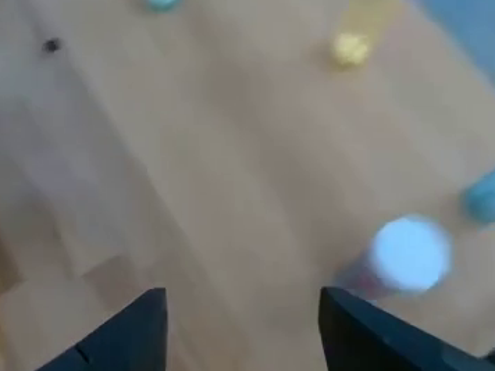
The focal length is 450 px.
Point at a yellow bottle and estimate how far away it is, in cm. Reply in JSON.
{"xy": [373, 6], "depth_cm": 21.6}
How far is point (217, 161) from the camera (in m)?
0.241
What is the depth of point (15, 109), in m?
0.418
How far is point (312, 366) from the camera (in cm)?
21.1
